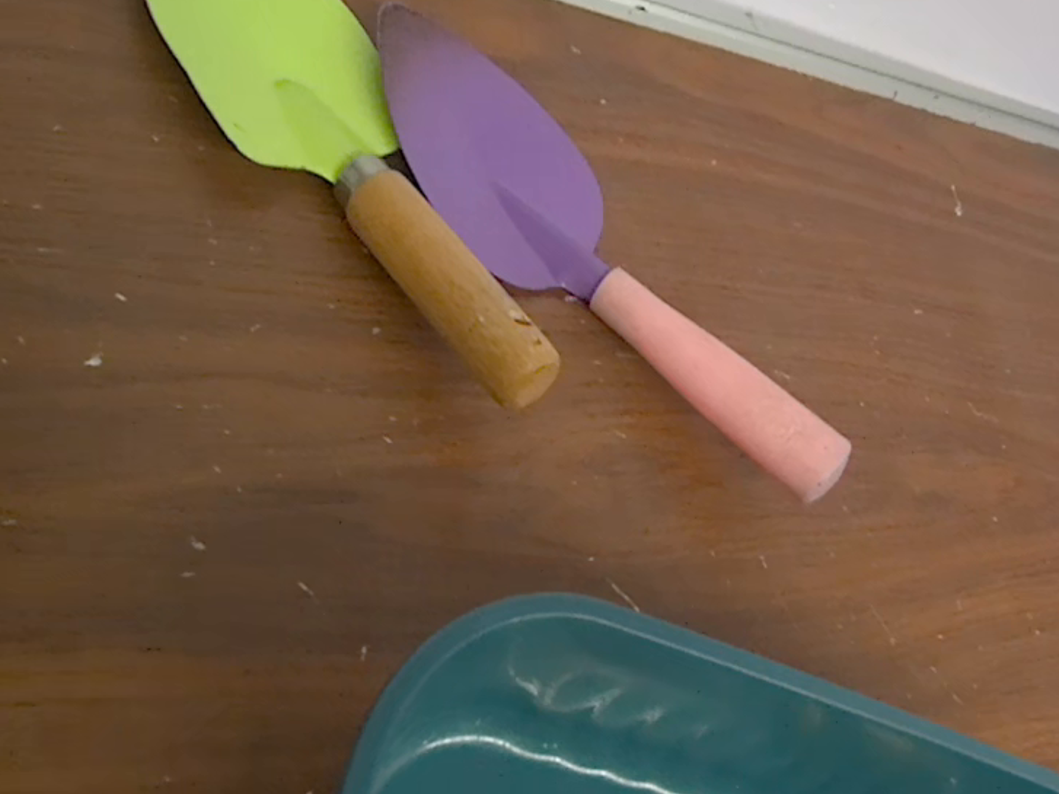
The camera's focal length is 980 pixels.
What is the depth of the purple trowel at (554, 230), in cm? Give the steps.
True size ≈ 20.1 cm
Edges: (377, 36), (786, 484)
Size in the image = √((786 − 377)² + (484 − 36)²) = 607 px
Distance = focal length × true size / size in the image = 980 × 20.1 / 607 = 32.5 cm
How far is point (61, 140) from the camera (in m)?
0.276
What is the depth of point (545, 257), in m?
0.347
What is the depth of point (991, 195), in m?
0.551
